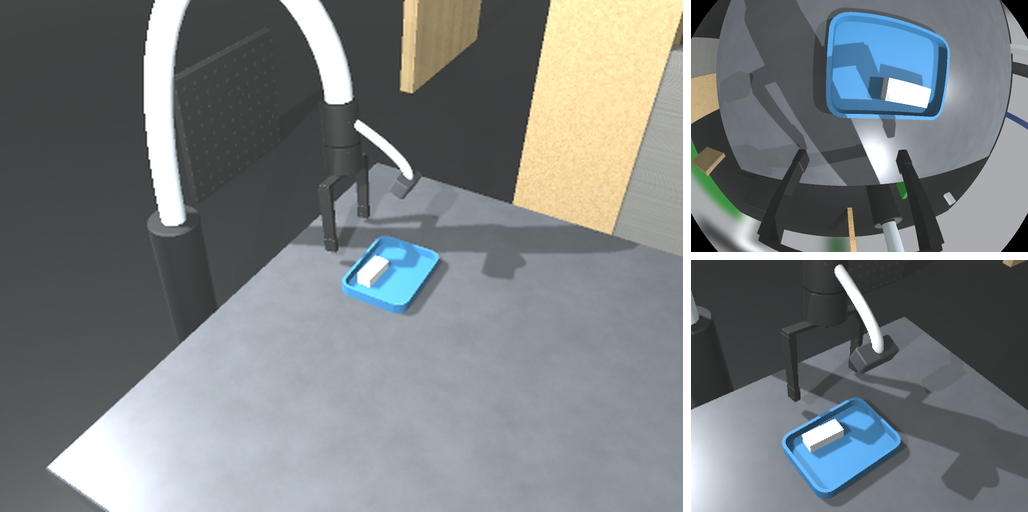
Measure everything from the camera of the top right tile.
Query: i need the depth for the tray at (878, 58)
Give it in cm. Answer in JSON.
Result: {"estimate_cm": 10.9}
Query: If I'm looking through this camera, how far away is the block at (905, 93) (cm)? Answer in JSON.
Result: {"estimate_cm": 11.1}
Query: how far the tray at (878, 58) from the block at (905, 93)
Give it in cm. Answer in JSON.
Result: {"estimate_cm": 4.5}
